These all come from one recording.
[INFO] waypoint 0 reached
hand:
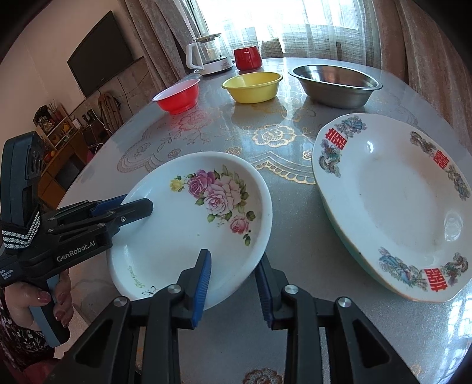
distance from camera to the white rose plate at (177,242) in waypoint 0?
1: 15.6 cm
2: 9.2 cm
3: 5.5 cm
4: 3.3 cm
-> 1
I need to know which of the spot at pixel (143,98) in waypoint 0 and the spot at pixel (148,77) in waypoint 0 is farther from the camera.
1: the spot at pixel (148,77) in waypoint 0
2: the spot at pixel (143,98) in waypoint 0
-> 2
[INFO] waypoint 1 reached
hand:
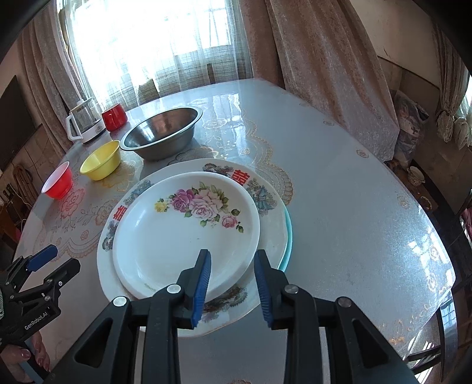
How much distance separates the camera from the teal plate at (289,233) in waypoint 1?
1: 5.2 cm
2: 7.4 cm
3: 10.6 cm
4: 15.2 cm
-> 4
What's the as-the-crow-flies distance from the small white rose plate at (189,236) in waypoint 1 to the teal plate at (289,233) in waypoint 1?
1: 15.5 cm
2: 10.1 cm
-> 2
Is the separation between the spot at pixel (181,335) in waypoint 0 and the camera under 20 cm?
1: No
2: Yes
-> 2
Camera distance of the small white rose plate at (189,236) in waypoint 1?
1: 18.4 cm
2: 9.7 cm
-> 1
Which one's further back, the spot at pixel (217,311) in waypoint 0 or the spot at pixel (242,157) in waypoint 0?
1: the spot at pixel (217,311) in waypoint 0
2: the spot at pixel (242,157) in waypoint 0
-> 2
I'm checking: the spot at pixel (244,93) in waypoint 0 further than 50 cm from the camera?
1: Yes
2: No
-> 2
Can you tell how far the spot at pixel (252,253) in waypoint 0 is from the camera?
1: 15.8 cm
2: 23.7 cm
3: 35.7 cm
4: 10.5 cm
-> 4
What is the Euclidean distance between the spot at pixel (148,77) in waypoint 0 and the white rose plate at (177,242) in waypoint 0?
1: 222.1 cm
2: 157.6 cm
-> 2
